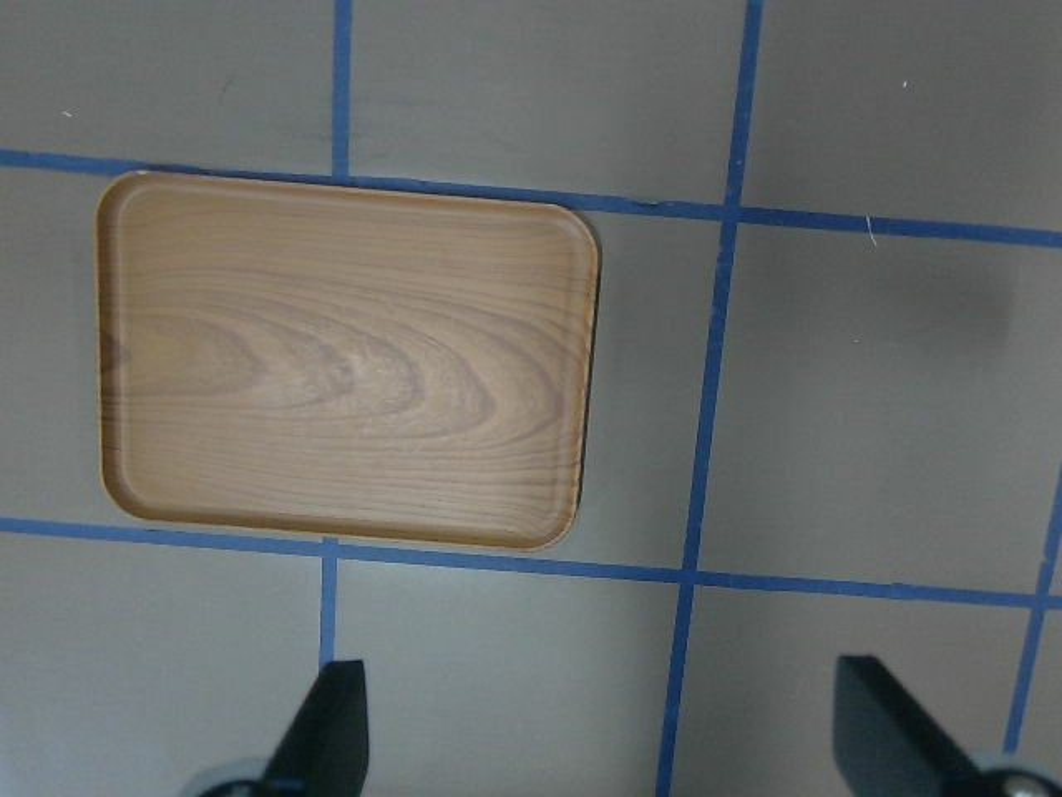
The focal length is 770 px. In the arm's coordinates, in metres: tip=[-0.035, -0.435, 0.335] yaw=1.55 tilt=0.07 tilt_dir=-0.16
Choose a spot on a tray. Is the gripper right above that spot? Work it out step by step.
Tray: at (334, 361)
Going straight down, the gripper lands at: (559, 399)
Error right in the image ~ -0.144 m
Error up in the image ~ 0.027 m
Image right, in the arm's axes = (cos(yaw), sin(yaw)) = (cos(1.55), sin(1.55)) = (0.021, 1.000)
Image up, in the arm's axes = (-sin(yaw), cos(yaw)) = (-1.000, 0.021)
Move = error right * image right + error up * image up = -0.144 * (0.021, 1.000) + 0.027 * (-1.000, 0.021) = (-0.030, -0.143) m
Goal = tip + move = (-0.035, -0.435) + (-0.030, -0.143) = (-0.065, -0.578) m
Length of the move = sqrt((-0.030)**2 + (-0.143)**2) = 0.146 m
Lined up (within 0.02 m)? 0.146 >= 0.02, so no
